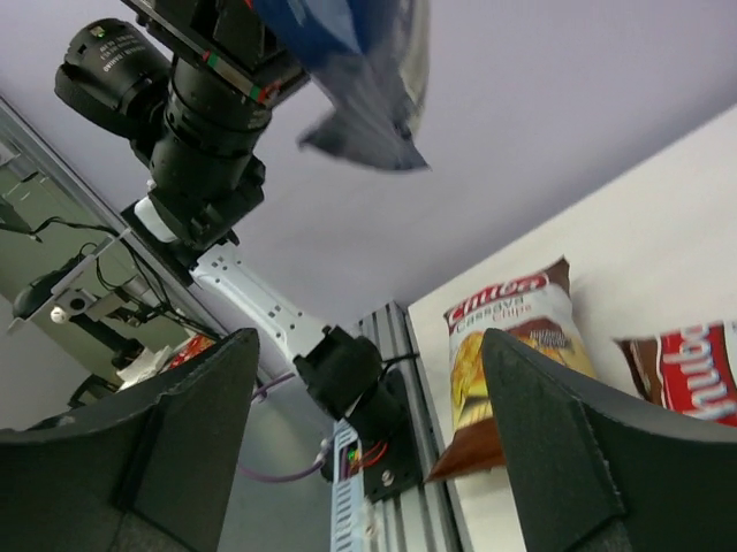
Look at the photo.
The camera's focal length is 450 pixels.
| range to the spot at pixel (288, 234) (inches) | 30.4 |
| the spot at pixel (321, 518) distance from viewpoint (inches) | 20.1 |
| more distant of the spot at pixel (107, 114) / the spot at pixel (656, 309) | spot at pixel (656, 309) |
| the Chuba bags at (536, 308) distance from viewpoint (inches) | 18.2 |
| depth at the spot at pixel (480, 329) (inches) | 19.0 |
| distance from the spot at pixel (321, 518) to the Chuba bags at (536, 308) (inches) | 13.2 |
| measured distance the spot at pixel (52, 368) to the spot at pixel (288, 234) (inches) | 85.9 |
